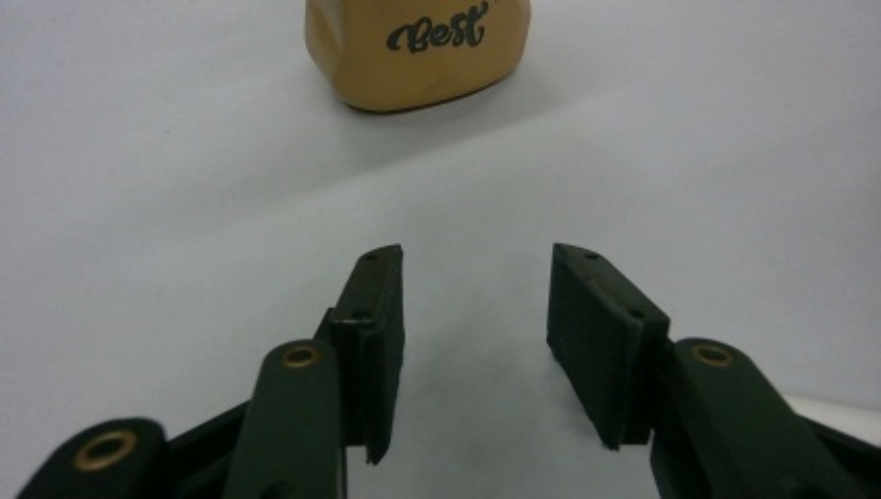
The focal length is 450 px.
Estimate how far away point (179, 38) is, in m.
0.21
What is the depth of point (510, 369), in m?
0.12
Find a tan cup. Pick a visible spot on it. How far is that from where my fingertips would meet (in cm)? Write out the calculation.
Where the fingertips would meet: at (478, 279), depth ≈ 11.4 cm
Tan cup: at (406, 55), depth ≈ 14.7 cm
Ahead = object depth − fingertip depth = 14.7 − 11.4 = 3.3 cm
Right of the fingertips ≈ -2.1 cm
Down from the fingertips ≈ -7.1 cm
Total distance = √(ahead² + right² + down²) = √(3.3² + (-2.1)² + (-7.1)²) = 8.1 cm
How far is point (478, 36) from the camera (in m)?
0.15
